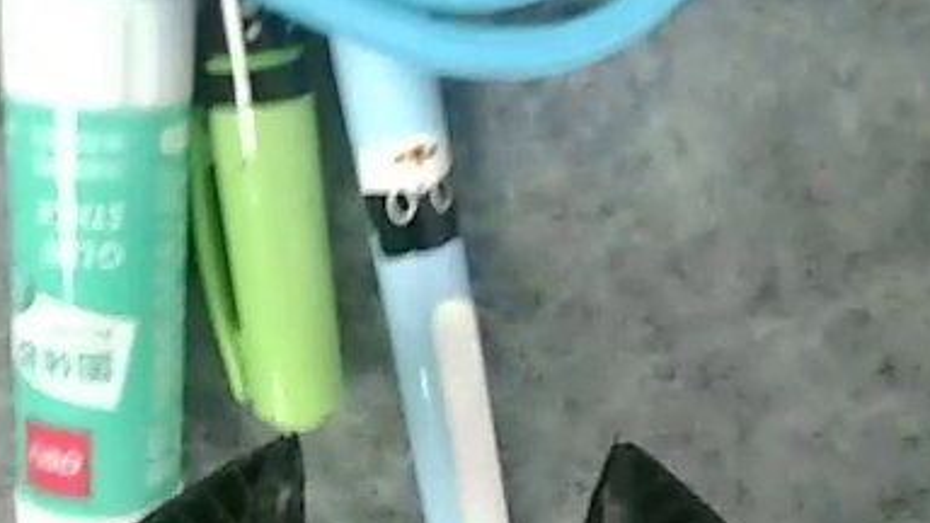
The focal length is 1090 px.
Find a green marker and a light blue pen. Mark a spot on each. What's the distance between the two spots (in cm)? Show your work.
Green marker: pixel (262, 243), depth ≈ 13.0 cm
Light blue pen: pixel (425, 308), depth ≈ 13.3 cm
Offset across the image ≈ 2.1 cm
Depth offset = 13.3 - 13.0 = 0.3 cm
Total distance = sqrt(offset across the image^2 + depth offset^2) = sqrt(2.1^2 + 0.3^2) = 2.1 cm
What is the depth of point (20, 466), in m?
0.13
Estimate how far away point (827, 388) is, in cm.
14.9
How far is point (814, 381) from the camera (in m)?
0.15
